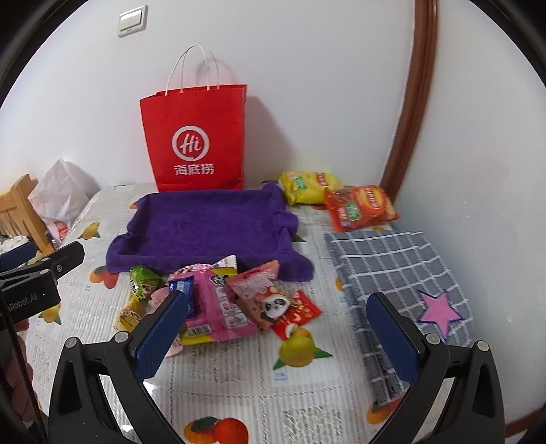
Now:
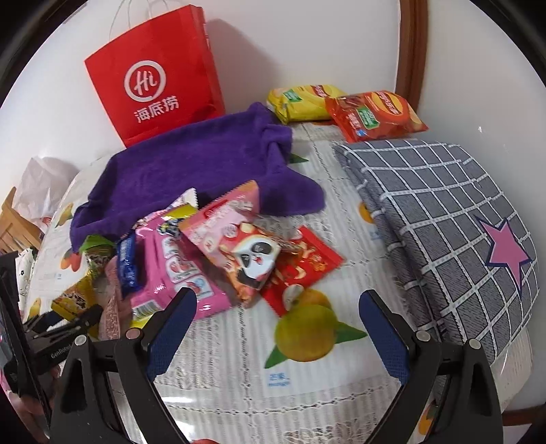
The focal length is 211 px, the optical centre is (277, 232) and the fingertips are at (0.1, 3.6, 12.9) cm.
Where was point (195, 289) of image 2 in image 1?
[237, 320]
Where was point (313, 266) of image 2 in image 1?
[304, 314]
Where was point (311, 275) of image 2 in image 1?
[303, 319]
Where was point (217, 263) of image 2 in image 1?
[248, 306]
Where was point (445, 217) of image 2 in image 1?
[391, 290]
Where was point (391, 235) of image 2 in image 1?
[353, 300]
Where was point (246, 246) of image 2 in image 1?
[271, 299]
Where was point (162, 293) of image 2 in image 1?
[215, 322]
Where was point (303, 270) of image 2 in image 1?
[299, 316]
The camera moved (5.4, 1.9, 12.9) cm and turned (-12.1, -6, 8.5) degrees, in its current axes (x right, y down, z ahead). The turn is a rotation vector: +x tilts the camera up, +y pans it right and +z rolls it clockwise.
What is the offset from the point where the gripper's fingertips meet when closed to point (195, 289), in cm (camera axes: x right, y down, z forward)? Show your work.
Match in image 1: (237, 320)
Lens distortion: small
Without the rotation = (237, 320) rotated by (12.1, 6, -8.5) degrees = (271, 274)
Disparity in x = 271 − 195 = 76 px
Pixels from centre = 271 − 277 = -6 px
Depth = (focal length × move right − pixels from centre × move ahead) ÷ disparity = (211 × 5.4 − (-6) × 12.9) ÷ 76 = (1139.4 − (-77.4)) ÷ 76 = 1216.8 ÷ 76 = 16.0 cm
Right of the camera ≈ -6.8 cm
Down from the camera ≈ 4.7 cm
Offset = (right, down, depth) − fingertips = (-6.8, 4.7, 16.0) − (0.1, 3.6, 12.9) = (-6.9, 1.1, 3.1) cm
Between the fingers? no
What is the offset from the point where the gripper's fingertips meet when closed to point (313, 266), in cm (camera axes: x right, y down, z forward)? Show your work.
Match in image 1: (304, 314)
Lens distortion: too large to triangulate
Depth by eye ≈ 17.9 cm
Right of the camera = (x − centre x) × depth ÷ focal length = (313 − 277) × 17.9 ÷ 211 = 3.1 cm
Down from the camera = (y − centre y) × depth ÷ focal length = (266 − 232) × 17.9 ÷ 211 = 2.9 cm
Offset = (right, down, depth) − fingertips = (3.1, 2.9, 17.9) − (0.1, 3.6, 12.9) = (3.0, -0.7, 5.0) cm
Between the fingers? no
